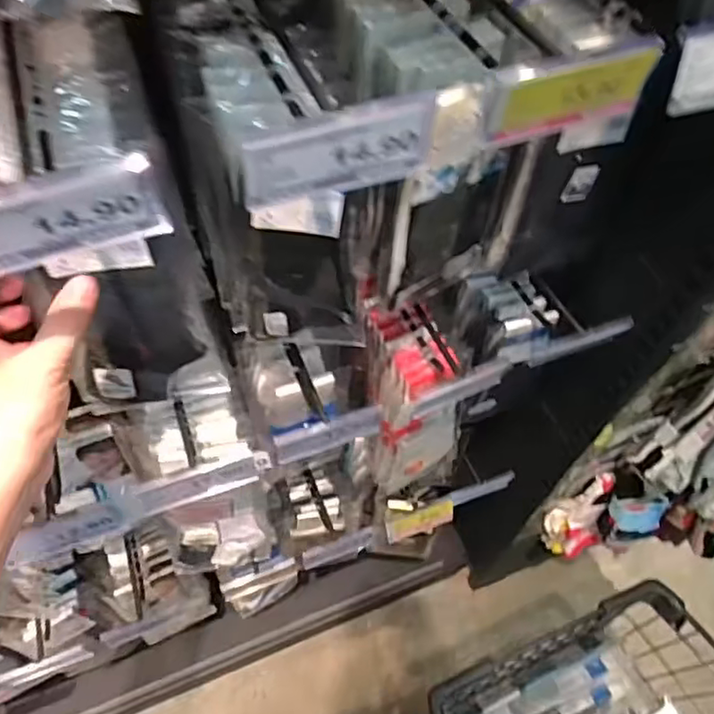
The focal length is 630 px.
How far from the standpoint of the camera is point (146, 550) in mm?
870

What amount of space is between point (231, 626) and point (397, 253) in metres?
0.90

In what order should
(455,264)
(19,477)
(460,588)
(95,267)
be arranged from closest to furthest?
1. (19,477)
2. (95,267)
3. (455,264)
4. (460,588)

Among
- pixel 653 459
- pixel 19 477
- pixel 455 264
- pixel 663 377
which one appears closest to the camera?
pixel 19 477

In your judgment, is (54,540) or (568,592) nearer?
(54,540)

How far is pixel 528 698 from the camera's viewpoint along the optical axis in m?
0.76

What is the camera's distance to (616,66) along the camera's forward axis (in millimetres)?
338

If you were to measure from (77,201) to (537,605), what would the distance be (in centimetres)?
130.6

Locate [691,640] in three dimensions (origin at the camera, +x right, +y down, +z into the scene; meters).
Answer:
(0.370, 0.314, 0.698)

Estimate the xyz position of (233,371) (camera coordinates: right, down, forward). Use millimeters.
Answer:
(-130, 15, 663)

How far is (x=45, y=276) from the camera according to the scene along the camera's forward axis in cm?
41.5

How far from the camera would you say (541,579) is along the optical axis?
1340mm

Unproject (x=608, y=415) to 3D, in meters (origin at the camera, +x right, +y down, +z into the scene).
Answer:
(0.280, 0.065, 0.702)

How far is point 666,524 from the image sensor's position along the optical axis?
0.97 metres

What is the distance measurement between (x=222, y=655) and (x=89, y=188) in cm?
107.8

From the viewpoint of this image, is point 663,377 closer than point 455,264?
No

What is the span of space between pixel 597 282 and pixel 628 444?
0.28m

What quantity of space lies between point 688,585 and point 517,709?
75.8 cm

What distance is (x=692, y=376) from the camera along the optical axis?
27.24 inches

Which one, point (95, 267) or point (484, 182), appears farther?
point (484, 182)

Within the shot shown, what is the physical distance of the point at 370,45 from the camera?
1.522ft

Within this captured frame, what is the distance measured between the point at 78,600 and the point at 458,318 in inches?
24.36

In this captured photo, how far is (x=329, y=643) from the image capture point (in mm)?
1242
